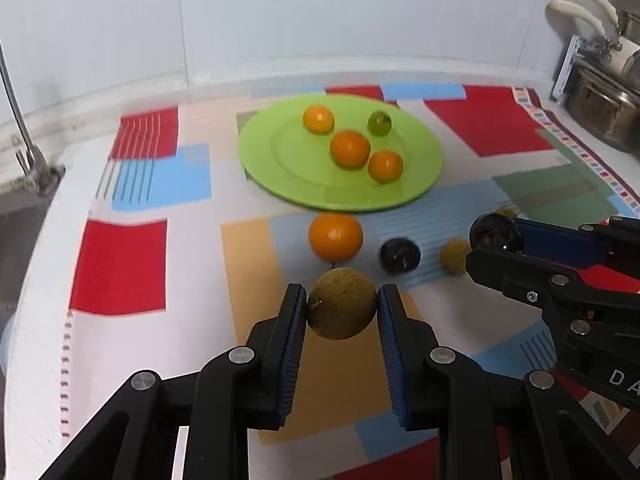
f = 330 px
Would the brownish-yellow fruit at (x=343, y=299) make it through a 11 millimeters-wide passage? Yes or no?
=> no
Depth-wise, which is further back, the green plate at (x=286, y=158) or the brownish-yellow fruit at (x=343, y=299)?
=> green plate
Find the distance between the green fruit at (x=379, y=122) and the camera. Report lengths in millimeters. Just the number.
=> 371
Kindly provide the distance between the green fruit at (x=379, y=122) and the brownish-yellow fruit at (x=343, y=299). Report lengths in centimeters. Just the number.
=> 29.4
